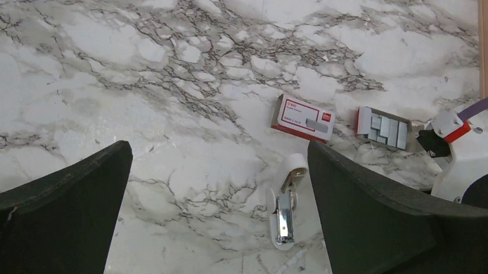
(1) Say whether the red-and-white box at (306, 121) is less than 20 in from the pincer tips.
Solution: yep
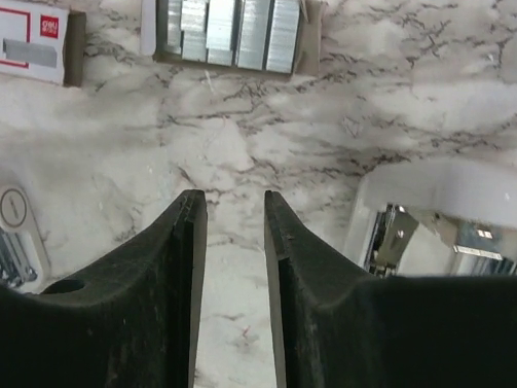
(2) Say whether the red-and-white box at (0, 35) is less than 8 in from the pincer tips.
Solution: yep
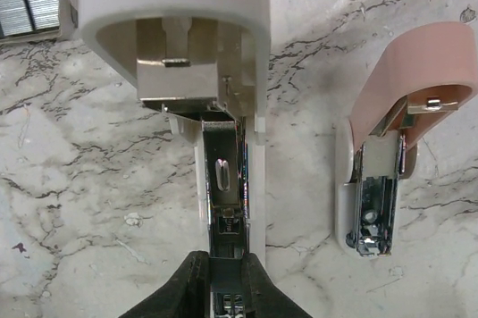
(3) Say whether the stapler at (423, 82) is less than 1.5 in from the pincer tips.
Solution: nope
